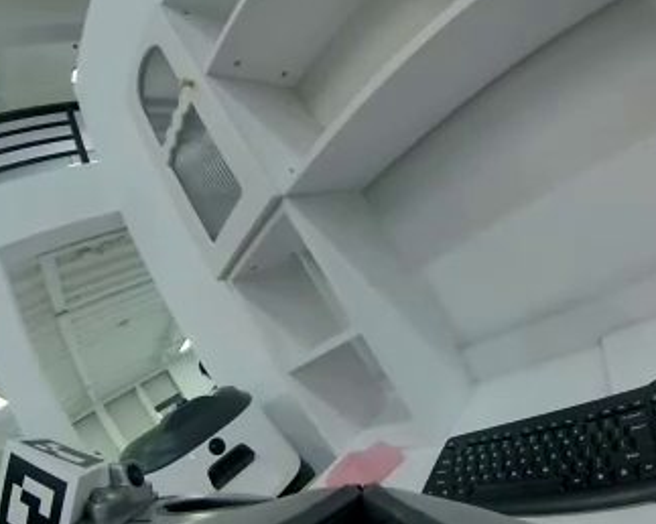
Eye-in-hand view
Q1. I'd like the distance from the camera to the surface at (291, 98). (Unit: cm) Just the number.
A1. 72.2

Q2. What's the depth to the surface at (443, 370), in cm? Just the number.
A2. 55.2

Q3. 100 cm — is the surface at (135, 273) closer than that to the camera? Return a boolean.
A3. False

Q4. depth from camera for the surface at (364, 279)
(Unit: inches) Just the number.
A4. 21.4

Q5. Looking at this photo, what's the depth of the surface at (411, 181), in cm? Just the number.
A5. 63.1

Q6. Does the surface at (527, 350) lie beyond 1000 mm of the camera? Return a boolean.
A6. False

